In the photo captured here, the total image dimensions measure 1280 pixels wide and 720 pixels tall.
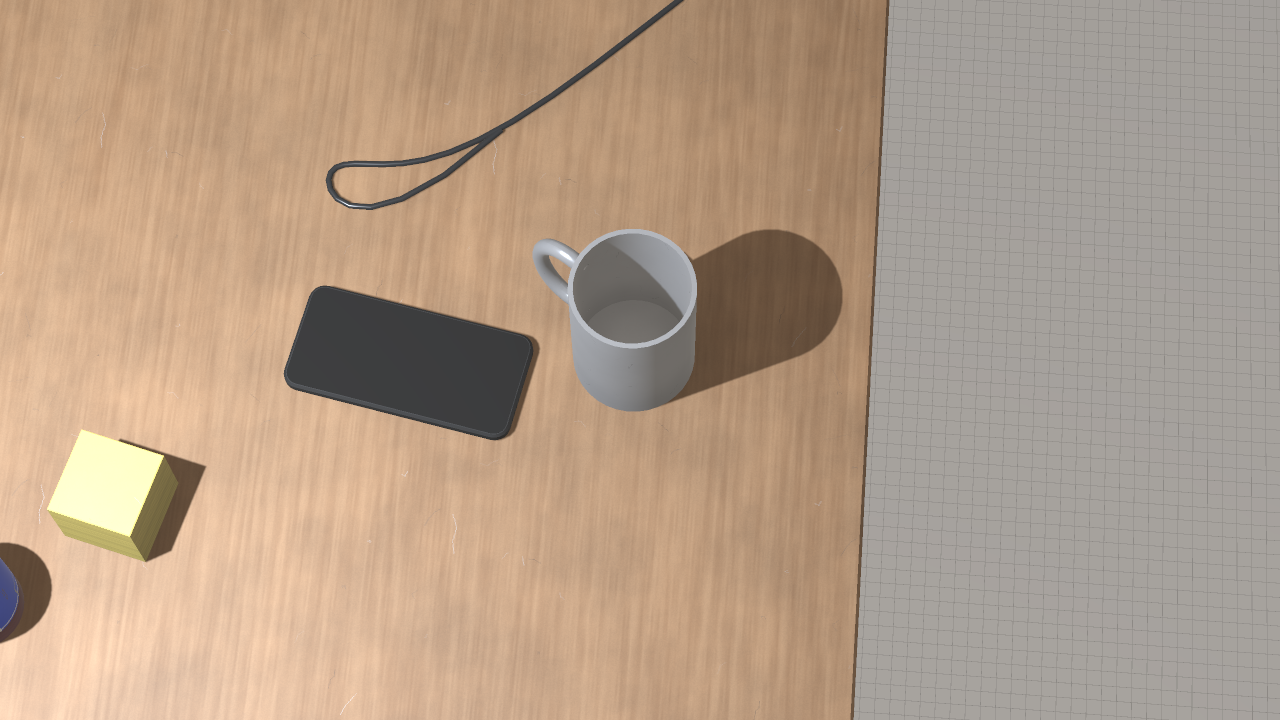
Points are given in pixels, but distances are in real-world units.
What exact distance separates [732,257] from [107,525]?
417 millimetres

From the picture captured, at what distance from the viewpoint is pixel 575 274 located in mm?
1561

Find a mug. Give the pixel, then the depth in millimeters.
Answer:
(627, 308), 1661 millimeters

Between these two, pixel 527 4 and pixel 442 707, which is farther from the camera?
pixel 527 4

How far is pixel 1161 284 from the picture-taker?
2396 millimetres

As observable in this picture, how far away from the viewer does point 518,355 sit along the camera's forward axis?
164.6 centimetres

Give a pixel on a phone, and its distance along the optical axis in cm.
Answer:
[409,362], 164.4 cm

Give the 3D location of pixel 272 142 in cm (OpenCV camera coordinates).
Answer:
(-23.4, -13.8, 170.8)

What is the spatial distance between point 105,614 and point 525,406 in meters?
0.280

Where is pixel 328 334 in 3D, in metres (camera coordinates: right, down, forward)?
(-0.191, -0.016, 1.651)

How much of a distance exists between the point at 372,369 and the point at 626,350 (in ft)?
0.605

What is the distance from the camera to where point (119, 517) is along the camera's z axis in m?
1.564

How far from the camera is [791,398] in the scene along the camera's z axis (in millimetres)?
1643

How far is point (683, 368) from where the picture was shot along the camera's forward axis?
1.614 metres

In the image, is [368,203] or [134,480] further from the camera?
[368,203]

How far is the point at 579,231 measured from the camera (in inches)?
66.30

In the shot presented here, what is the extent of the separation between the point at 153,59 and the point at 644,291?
360 mm

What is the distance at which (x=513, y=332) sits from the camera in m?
1.653

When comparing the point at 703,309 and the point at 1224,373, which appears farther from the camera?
the point at 1224,373
